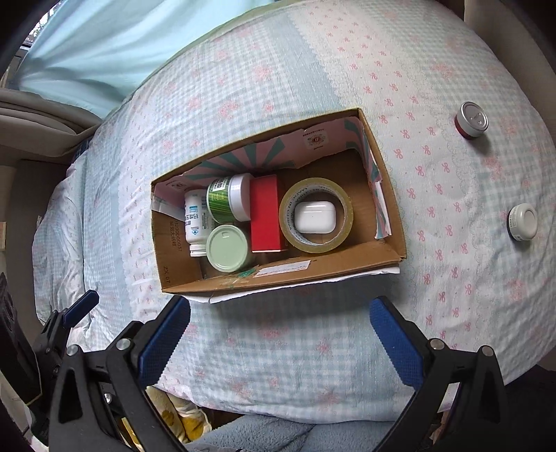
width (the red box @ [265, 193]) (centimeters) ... 3.9
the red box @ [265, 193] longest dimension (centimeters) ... 10.2
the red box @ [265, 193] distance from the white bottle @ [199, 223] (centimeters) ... 11.3
